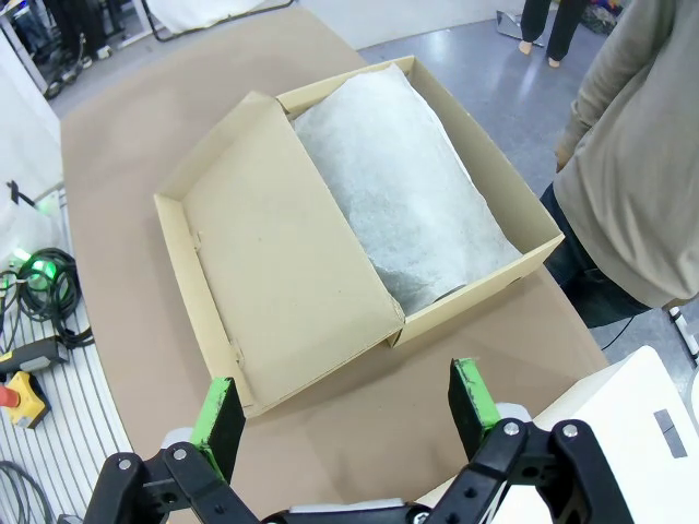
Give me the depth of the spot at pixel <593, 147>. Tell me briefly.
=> The spot at pixel <593, 147> lies at roughly 540 millimetres from the camera.
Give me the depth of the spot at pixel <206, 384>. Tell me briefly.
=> The spot at pixel <206, 384> lies at roughly 446 millimetres from the camera.
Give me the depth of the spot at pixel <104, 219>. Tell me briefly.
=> The spot at pixel <104, 219> lies at roughly 541 millimetres from the camera.
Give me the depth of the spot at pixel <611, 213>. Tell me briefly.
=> The spot at pixel <611, 213> lies at roughly 536 millimetres from the camera.
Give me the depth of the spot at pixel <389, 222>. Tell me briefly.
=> The spot at pixel <389, 222> lies at roughly 395 millimetres from the camera.
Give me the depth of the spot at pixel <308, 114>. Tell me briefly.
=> The spot at pixel <308, 114> lies at roughly 495 millimetres from the camera.
